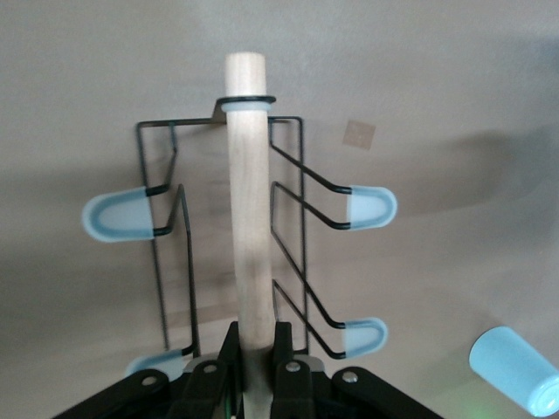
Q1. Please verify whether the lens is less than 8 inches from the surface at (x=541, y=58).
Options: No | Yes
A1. No

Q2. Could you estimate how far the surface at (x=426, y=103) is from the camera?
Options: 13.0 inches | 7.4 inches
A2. 13.0 inches

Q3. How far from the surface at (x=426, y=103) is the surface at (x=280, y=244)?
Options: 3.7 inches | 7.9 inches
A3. 7.9 inches

